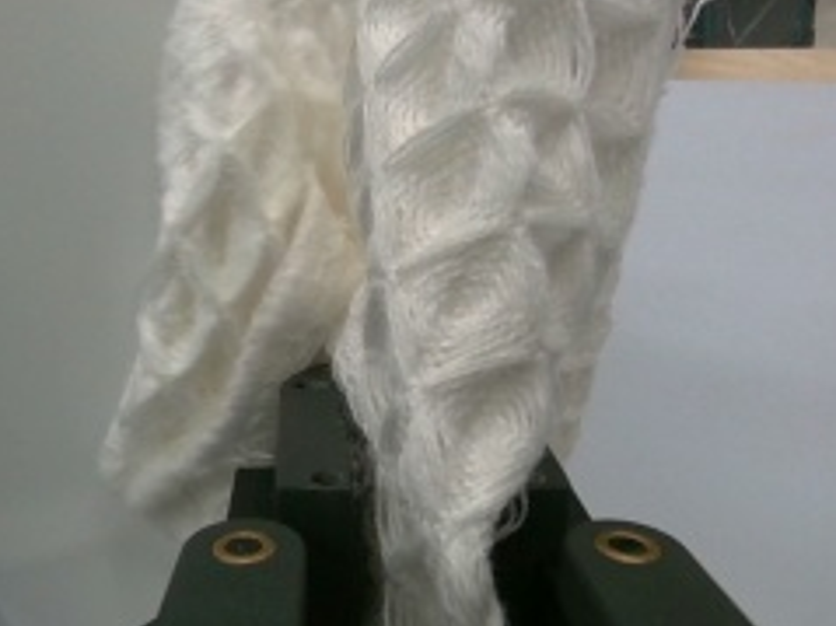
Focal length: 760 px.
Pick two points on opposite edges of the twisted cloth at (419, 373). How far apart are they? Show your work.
True size ~ 5.4 cm
Opposite edges: (143, 330), (582, 399)
Apparent size = sqrt((582 - 143)**2 + (399 - 330)**2) = 444 px
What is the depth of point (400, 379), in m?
0.078
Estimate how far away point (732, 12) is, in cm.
149.4
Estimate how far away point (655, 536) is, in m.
0.074
